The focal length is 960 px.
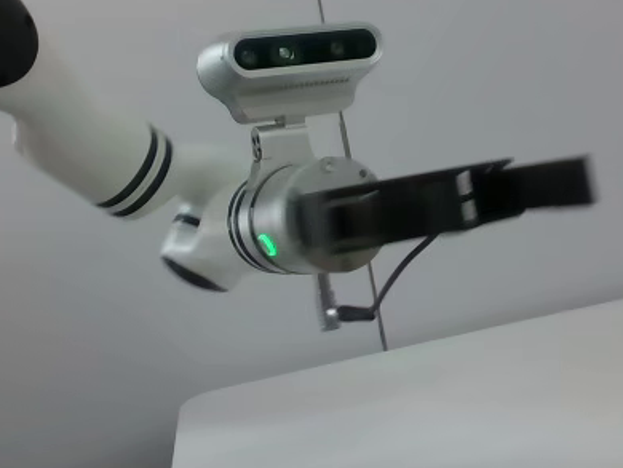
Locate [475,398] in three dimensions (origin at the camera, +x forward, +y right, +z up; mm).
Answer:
(742, 124, -125)

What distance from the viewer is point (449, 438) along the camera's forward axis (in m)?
0.677

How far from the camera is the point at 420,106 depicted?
2.898 ft

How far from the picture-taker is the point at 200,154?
58.4 cm

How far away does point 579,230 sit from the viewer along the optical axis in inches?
36.07

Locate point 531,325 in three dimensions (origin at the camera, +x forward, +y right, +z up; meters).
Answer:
(0.894, 0.201, -0.083)

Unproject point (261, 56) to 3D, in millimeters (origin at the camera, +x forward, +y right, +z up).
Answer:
(521, -27, 97)

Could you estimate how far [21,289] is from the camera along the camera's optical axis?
869 millimetres

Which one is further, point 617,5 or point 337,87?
point 617,5

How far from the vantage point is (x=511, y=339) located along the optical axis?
2.832 feet

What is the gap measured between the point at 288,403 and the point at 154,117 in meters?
0.278

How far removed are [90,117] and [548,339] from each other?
0.483 meters

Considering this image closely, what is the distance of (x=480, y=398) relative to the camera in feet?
2.430

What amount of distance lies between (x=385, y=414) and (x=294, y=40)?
13.22 inches

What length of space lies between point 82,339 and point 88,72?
24.0 centimetres

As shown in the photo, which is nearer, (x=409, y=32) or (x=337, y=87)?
(x=337, y=87)

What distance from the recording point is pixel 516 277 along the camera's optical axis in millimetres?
917

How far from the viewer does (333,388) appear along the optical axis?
0.825 meters

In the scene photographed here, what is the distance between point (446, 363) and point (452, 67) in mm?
268

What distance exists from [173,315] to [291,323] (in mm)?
109
